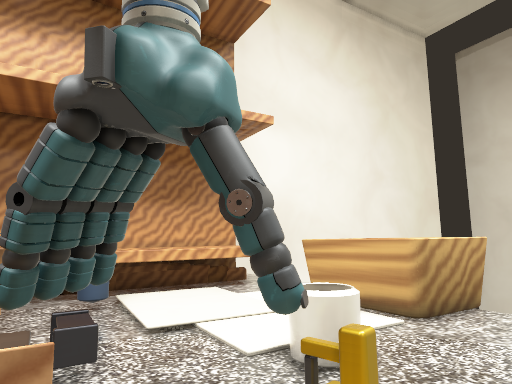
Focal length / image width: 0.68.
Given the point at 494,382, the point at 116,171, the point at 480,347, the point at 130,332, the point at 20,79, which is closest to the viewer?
the point at 116,171

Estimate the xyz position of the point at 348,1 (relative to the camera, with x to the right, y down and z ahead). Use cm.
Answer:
(63.6, -131.0, 242.0)

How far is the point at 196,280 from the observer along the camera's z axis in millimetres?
1317

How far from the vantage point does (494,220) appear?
292.8cm

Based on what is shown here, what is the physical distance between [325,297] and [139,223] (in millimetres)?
1074

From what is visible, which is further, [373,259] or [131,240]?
[131,240]

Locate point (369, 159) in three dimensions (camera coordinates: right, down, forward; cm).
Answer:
(76.1, -21.8, 235.9)

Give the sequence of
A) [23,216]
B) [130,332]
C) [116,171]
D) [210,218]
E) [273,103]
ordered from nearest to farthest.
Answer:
1. [23,216]
2. [116,171]
3. [130,332]
4. [210,218]
5. [273,103]

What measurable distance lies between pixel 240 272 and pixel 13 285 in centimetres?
120.8

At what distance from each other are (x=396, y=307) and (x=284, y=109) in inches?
58.81

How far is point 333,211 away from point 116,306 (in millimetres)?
1506

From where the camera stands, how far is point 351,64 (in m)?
2.381

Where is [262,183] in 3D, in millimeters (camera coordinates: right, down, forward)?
(4, -6, 243)

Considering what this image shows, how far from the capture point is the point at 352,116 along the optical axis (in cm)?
232.5

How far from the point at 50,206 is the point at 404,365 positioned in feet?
1.463

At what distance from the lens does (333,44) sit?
2.314 m

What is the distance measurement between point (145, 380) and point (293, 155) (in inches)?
67.17

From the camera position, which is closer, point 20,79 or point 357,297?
point 357,297

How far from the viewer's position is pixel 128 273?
1.197m

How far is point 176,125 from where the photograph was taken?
0.247 metres

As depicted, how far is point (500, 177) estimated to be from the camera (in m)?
2.906

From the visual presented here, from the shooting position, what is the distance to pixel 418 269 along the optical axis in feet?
2.278
